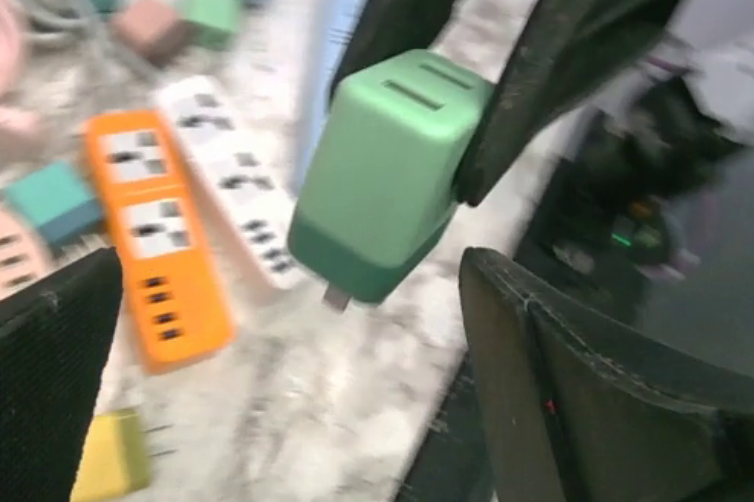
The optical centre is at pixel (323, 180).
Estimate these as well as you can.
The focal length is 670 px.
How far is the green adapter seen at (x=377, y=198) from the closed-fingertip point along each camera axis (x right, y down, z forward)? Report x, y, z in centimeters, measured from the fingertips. 1.8, -1.5, -1.8
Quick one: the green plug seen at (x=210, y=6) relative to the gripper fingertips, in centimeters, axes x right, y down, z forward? -7.7, -14.7, 34.6
